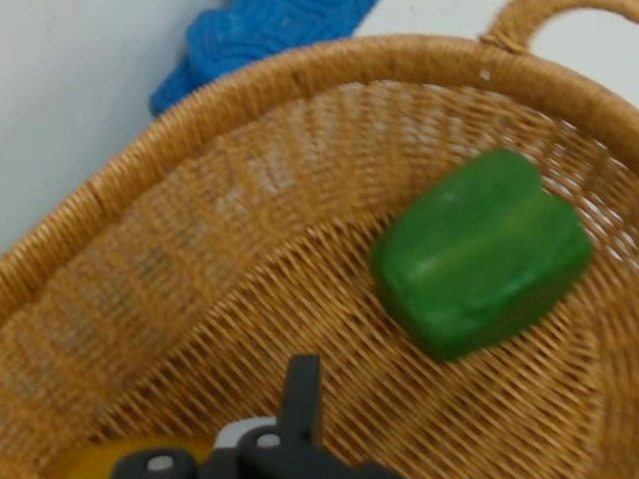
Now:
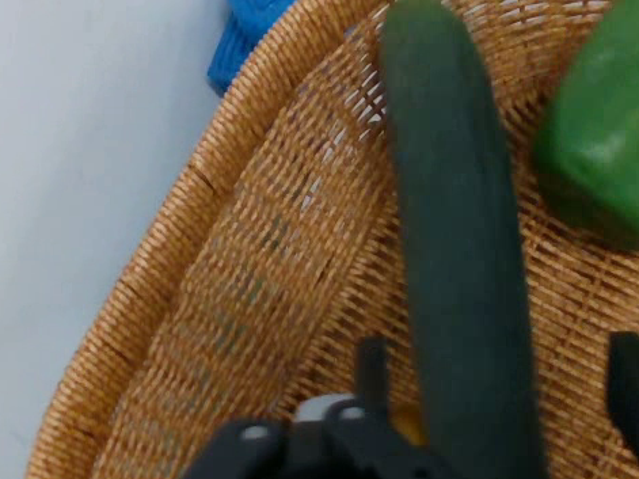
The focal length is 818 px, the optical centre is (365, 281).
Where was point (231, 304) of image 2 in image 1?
[91, 311]
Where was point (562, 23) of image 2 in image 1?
[444, 159]
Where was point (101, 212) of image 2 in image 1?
[10, 194]
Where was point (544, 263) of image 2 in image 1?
[371, 350]
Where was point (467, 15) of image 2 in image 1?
[369, 129]
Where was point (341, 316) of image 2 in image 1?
[187, 348]
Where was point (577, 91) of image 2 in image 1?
[418, 219]
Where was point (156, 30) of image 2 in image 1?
[113, 50]
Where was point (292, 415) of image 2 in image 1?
[117, 423]
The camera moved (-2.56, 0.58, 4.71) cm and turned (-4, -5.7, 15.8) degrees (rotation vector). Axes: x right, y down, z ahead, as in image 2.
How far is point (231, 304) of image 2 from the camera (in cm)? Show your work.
In image 1: (91, 311)
Lens distortion: small
Corrected for the turn = (91, 311) rotated by (4, 5.7, -15.8) degrees = (189, 315)
Shift in x = 189 − 231 = -42 px
Pixels from centre = 189 − 365 = -176 px
Depth = (focal length × move right − pixels from centre × move ahead) ÷ shift = (818 × (-2.56) − (-176) × 4.71) ÷ (-42) = (-2094.08 − (-828.96)) ÷ (-42) = -1265.12 ÷ (-42) = 30.1 cm
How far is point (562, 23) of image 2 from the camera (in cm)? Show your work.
In image 1: (444, 159)
Lens distortion: small
Corrected for the turn = (444, 159) rotated by (4, 5.7, -15.8) degrees = (482, 70)
Shift in x = 482 − 562 = -80 px
Pixels from centre = 482 − 365 = 117 px
Depth = (focal length × move right − pixels from centre × move ahead) ÷ shift = (818 × (-2.56) − 117 × 4.71) ÷ (-80) = (-2094.08 − 551.07) ÷ (-80) = -2645.15 ÷ (-80) = 33.1 cm
